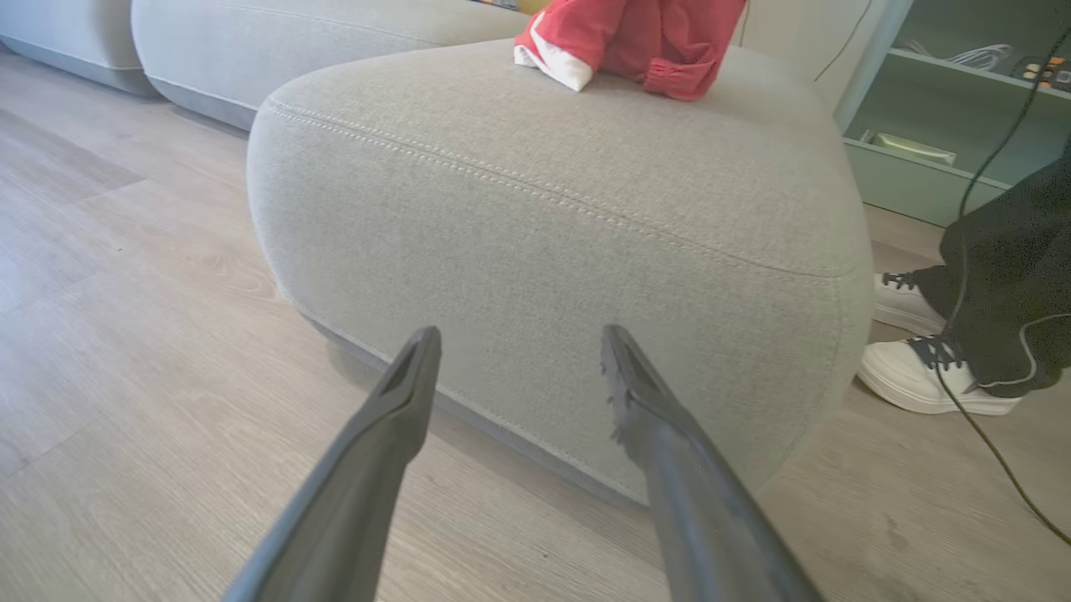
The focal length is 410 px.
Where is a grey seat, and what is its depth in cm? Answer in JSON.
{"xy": [586, 217], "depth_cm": 25.5}
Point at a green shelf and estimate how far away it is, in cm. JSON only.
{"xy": [909, 183], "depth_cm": 126.4}
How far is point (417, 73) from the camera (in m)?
0.36
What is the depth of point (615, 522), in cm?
43.5
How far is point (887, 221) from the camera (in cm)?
124.0
